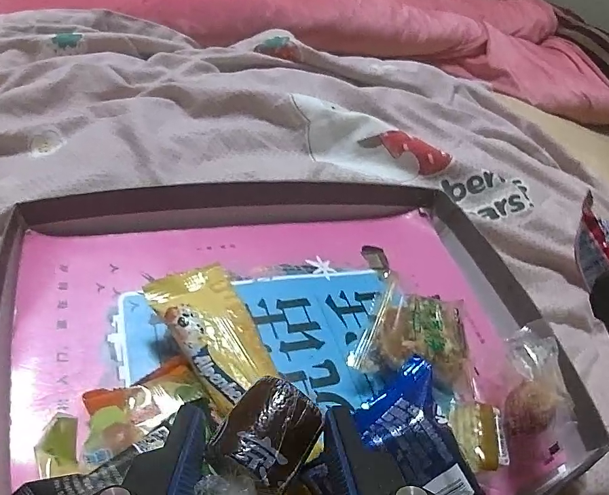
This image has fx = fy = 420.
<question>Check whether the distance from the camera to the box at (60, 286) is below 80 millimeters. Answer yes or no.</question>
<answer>No</answer>
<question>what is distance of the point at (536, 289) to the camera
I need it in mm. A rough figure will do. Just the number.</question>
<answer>298</answer>
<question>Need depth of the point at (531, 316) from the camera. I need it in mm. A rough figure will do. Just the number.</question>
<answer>243</answer>
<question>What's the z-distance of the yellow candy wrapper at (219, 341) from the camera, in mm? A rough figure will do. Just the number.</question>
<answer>167</answer>
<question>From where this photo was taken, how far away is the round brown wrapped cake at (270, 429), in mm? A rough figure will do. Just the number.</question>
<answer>103</answer>
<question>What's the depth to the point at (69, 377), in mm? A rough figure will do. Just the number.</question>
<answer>164</answer>
